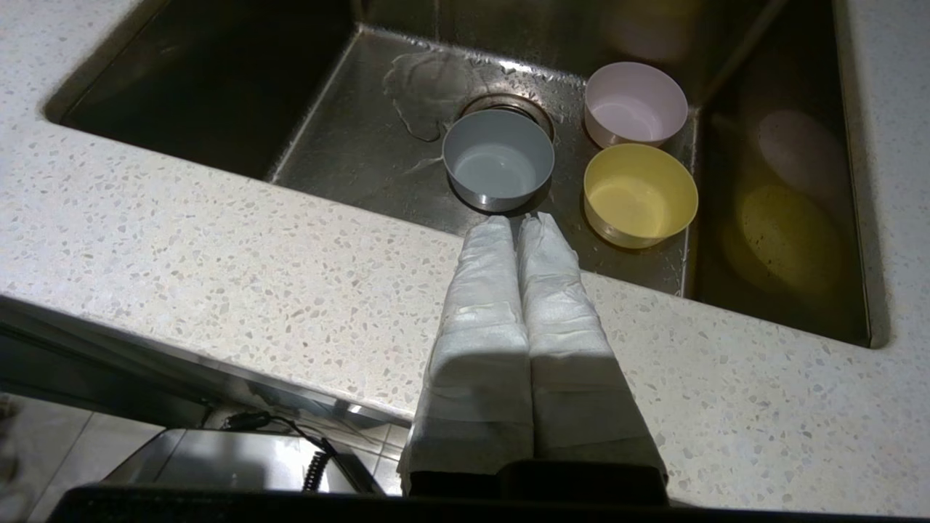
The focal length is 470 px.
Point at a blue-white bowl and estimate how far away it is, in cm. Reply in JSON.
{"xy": [498, 158], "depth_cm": 46.8}
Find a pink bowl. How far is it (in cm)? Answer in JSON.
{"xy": [636, 102], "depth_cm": 47.9}
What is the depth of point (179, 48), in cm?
33.9
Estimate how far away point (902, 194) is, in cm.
26.6
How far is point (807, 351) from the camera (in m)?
0.224
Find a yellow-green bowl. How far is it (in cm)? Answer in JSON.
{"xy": [639, 192], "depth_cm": 43.1}
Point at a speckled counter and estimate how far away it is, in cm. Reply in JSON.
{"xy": [218, 247], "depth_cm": 23.7}
